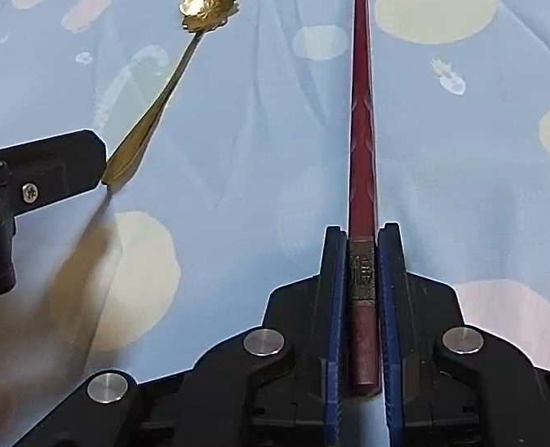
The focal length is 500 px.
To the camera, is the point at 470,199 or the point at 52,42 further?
the point at 52,42

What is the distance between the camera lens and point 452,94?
156mm

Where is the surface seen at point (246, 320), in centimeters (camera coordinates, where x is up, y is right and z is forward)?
(-2.5, -0.8, 12.9)

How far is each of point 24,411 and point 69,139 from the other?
0.270 feet

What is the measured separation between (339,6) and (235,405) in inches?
7.17

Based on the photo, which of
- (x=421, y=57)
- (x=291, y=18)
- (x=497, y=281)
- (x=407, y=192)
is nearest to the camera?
(x=497, y=281)

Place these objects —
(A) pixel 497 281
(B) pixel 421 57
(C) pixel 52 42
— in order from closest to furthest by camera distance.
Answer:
(A) pixel 497 281 → (B) pixel 421 57 → (C) pixel 52 42

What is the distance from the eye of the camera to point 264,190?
0.153 meters

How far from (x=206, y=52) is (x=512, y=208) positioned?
0.468ft

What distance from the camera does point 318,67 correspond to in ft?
0.595

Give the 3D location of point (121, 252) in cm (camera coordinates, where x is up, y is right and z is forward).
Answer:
(-1.0, -4.8, 15.4)

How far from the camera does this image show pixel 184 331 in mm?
132

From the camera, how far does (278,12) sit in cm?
21.3

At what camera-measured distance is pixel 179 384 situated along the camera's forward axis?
3.24 inches

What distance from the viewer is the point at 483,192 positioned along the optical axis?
0.131m

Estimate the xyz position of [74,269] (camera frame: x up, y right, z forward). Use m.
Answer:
(-0.017, -0.065, 0.154)

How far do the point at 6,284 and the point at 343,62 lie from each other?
0.138 metres

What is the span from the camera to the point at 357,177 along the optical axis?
0.139 meters

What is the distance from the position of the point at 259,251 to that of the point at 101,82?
0.419 feet

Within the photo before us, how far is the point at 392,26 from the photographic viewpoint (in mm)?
185

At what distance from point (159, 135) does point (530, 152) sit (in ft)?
0.418

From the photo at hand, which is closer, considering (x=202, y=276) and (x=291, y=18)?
(x=202, y=276)

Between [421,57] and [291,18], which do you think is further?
[291,18]
